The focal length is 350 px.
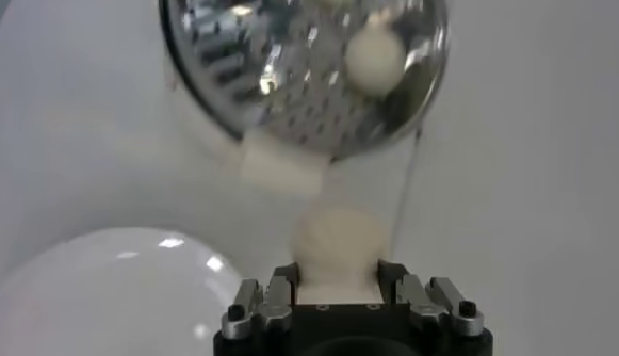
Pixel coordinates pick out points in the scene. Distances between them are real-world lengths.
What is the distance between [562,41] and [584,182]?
0.321 meters

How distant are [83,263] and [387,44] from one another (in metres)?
0.443

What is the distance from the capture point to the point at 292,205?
540 mm

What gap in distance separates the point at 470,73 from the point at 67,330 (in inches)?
29.98

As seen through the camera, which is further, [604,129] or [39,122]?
[604,129]

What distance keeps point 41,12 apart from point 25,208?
231 mm

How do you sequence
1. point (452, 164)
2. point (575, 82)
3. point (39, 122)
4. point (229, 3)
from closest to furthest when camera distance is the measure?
point (229, 3)
point (39, 122)
point (452, 164)
point (575, 82)

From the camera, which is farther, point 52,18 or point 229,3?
point 52,18

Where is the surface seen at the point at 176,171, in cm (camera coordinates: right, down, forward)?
(-17.8, -0.9, 47.7)

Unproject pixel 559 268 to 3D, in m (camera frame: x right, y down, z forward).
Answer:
(0.517, 0.186, 0.692)

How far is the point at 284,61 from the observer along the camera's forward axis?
0.388 m

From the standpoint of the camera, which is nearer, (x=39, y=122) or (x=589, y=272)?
(x=39, y=122)

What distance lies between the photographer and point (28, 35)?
423mm

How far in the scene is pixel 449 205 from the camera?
63.3 cm

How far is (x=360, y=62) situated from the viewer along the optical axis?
41.0 centimetres

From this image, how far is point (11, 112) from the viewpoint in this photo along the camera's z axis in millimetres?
411

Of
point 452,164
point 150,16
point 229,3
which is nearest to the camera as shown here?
point 229,3

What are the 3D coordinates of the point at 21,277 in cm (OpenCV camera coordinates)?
(-32.3, 11.2, 40.0)

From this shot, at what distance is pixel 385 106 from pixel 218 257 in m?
0.295

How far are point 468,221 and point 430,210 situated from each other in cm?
7.8

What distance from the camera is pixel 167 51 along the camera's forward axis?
337mm

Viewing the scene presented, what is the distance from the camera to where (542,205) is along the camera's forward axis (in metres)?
0.700

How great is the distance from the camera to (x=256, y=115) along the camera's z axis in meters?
0.371
